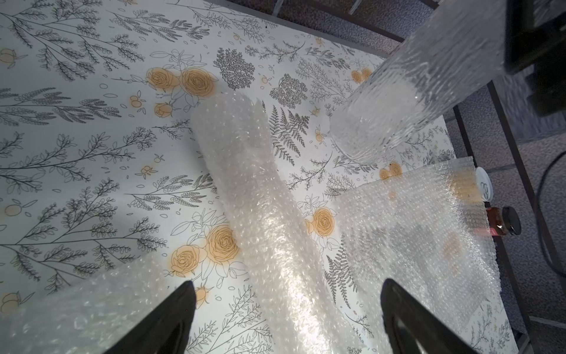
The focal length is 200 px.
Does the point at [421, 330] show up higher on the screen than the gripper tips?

No

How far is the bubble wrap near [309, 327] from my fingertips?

Approximately 12.8 cm

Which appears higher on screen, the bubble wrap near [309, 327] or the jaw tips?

The jaw tips

